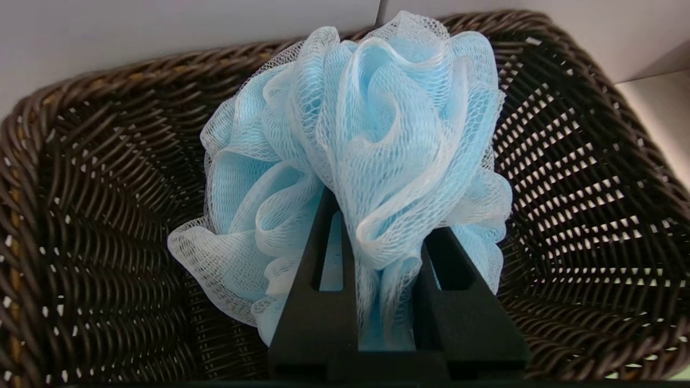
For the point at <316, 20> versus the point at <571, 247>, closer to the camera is the point at <316, 20>.
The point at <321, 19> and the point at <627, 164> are 18.3 cm apart.
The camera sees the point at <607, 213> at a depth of 19.9 cm.
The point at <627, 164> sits 18.7 cm from the camera.
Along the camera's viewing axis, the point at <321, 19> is 18.2 cm out.
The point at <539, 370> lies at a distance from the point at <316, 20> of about 19.9 cm.
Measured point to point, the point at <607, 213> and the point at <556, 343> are 8.5 cm apart.
